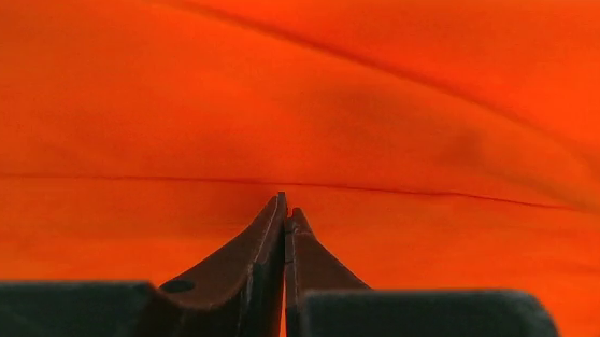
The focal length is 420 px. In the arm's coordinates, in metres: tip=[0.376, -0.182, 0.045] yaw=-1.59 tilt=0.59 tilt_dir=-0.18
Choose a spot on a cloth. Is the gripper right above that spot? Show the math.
Cloth: at (382, 95)
Spot straight below the gripper: (270, 190)
Error right in the picture ≈ 0.043 m
Error up in the picture ≈ 0.038 m
Picture right, in the arm's axes = (cos(yaw), sin(yaw)) = (cos(-1.59), sin(-1.59)) = (-0.019, -1.000)
Picture up, in the arm's axes = (-sin(yaw), cos(yaw)) = (1.000, -0.019)
Move = error right × picture right + error up × picture up = 0.043 × (-0.019, -1.000) + 0.038 × (1.000, -0.019) = (0.037, -0.044) m
Target = tip + move = (0.376, -0.182) + (0.037, -0.044) = (0.413, -0.226) m
Distance to move = √(0.037² + (-0.044)²) = 0.057 m
Lined up (within 0.02 m)? 0.057 ≥ 0.02, so no
